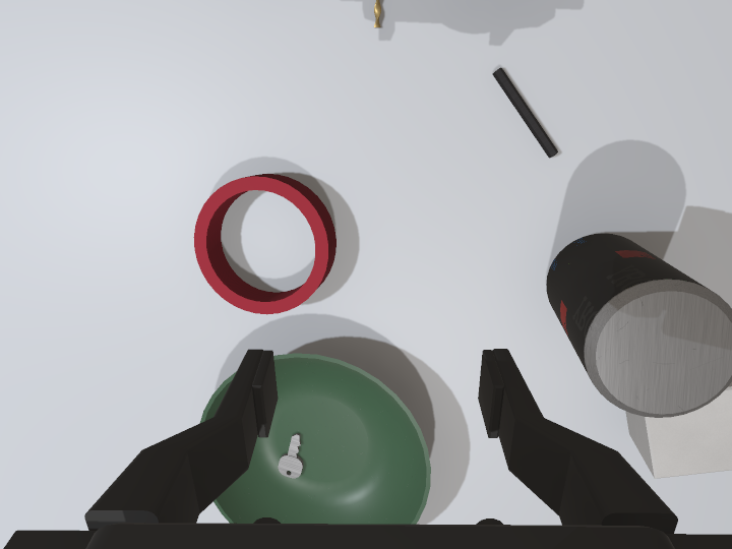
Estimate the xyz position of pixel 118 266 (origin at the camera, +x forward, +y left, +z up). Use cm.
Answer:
(41.1, 18.7, 0.6)

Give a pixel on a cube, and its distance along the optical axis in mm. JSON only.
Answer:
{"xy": [686, 439], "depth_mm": 318}

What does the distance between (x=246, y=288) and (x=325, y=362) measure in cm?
7.9

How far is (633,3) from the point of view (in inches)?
12.36

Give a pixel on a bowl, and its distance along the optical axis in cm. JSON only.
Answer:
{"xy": [337, 450], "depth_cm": 41.5}

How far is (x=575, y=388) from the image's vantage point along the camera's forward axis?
14.82 inches

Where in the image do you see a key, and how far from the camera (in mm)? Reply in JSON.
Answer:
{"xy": [292, 460], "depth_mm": 420}

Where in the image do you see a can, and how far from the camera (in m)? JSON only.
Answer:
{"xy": [642, 326], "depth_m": 0.238}

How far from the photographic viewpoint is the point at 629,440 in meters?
0.379

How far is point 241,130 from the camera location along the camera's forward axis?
1.213 feet

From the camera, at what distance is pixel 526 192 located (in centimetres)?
35.0

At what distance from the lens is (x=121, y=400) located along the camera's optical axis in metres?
0.441

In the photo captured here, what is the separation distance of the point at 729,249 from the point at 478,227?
0.154 meters

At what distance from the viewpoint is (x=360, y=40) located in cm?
34.3

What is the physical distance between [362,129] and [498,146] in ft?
0.289

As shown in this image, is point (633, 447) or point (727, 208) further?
point (633, 447)

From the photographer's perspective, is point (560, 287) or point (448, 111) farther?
point (448, 111)

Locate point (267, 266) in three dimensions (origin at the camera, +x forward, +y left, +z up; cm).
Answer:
(39.1, 7.0, 0.5)

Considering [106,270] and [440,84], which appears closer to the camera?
[440,84]

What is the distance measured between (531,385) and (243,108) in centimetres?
27.4

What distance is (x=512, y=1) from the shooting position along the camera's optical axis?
32.4cm
